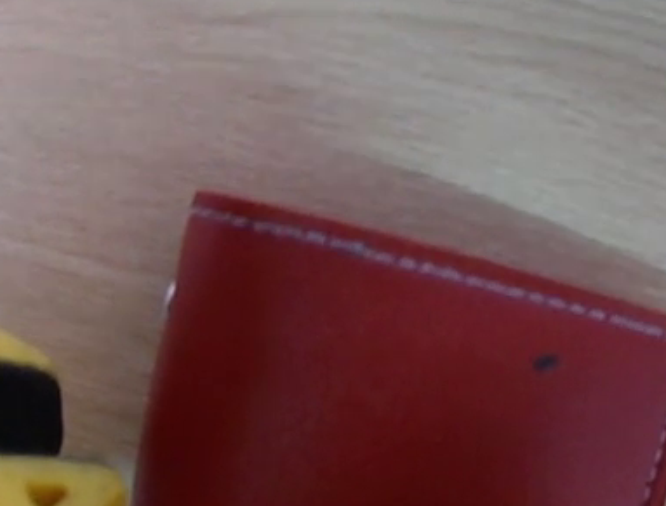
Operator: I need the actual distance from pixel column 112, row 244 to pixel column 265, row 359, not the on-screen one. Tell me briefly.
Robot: Estimated: 1.5 inches.
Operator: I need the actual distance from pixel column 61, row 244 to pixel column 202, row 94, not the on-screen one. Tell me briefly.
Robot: Estimated: 1.4 inches.
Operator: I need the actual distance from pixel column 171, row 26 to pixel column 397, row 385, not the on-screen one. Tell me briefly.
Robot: Estimated: 2.8 inches.
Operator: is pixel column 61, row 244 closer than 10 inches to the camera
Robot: Yes
